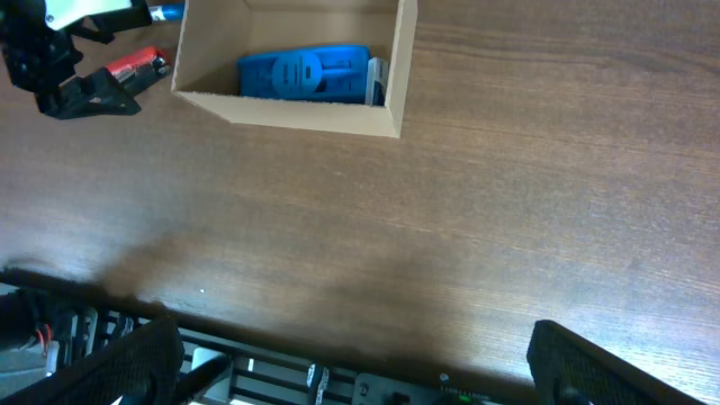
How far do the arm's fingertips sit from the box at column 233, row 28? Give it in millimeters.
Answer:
It's 394 millimeters.
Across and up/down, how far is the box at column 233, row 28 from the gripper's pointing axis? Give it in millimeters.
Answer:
Move 136 millimeters left and 78 millimeters up.
